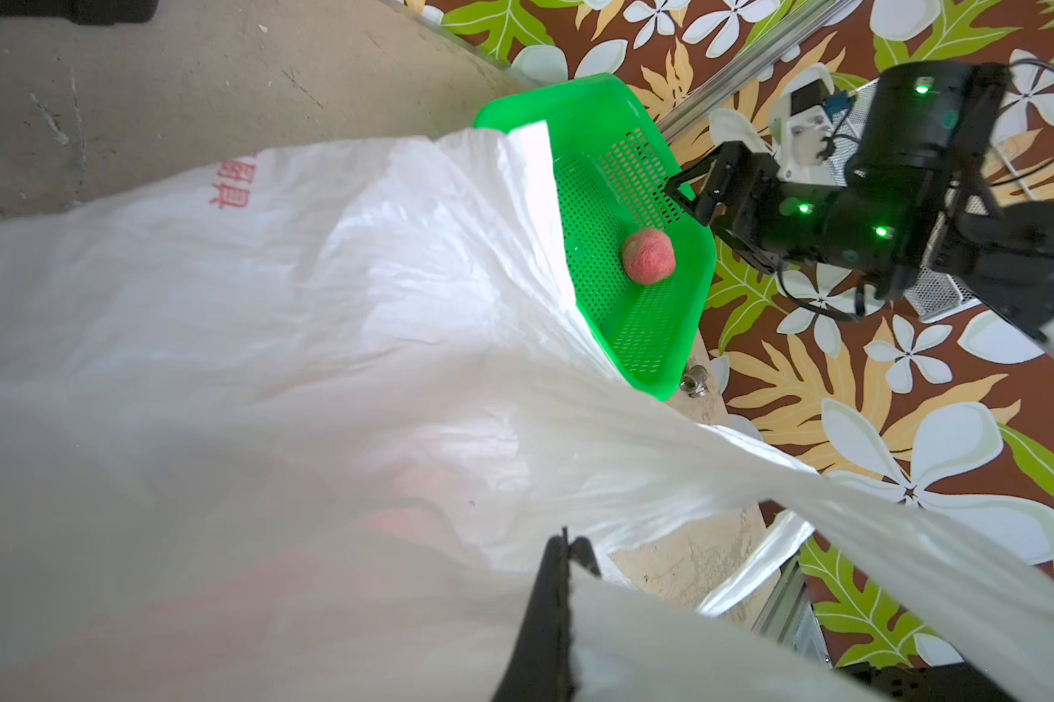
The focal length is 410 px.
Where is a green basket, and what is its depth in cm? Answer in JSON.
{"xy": [615, 164], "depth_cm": 57.5}
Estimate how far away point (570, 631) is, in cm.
6.6
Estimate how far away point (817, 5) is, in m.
0.613
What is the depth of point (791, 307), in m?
0.660
